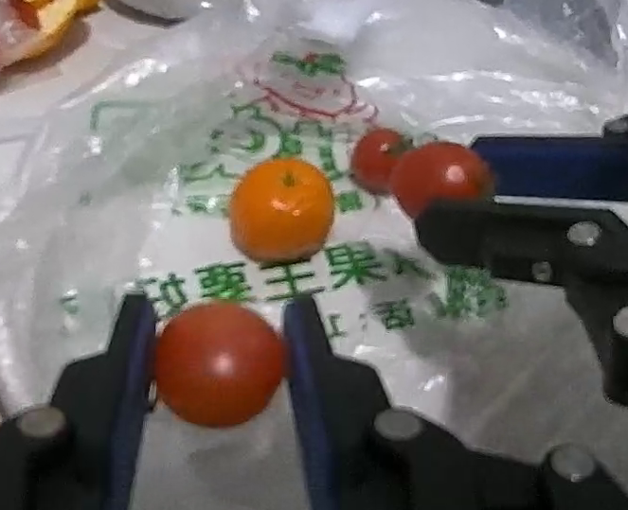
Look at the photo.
Measured from the camera, the closer of the tomato seen at (220, 364) and the spot at pixel (15, 241) is the tomato seen at (220, 364).
Looking through the camera, the spot at pixel (42, 232) is about 18 cm away.
The image puts the spot at pixel (237, 112) at a depth of 26 cm.
The spot at pixel (379, 103) is at a depth of 26 cm.
Comparing how far the spot at pixel (199, 256) and the spot at pixel (609, 490) are from the camera, the farther is the spot at pixel (199, 256).
